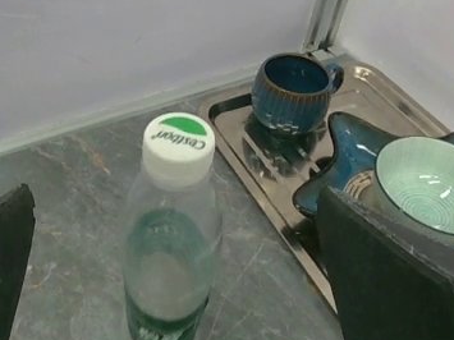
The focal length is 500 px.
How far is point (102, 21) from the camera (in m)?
0.550
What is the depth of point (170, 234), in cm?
24.1
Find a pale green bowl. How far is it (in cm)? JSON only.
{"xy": [440, 189], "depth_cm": 44.8}
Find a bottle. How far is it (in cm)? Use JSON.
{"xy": [173, 272], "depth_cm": 25.3}
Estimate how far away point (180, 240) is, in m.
0.243
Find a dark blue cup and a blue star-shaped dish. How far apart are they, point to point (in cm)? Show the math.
Dark blue cup: at (289, 92), depth ≈ 50.8 cm
Blue star-shaped dish: at (351, 151), depth ≈ 49.3 cm
Gap across the image ≈ 8.3 cm
Depth gap = 50.8 − 49.3 = 1.5 cm
Distance = √(gap across the image² + depth gap²) = √(8.3² + 1.5²) = 8.4 cm
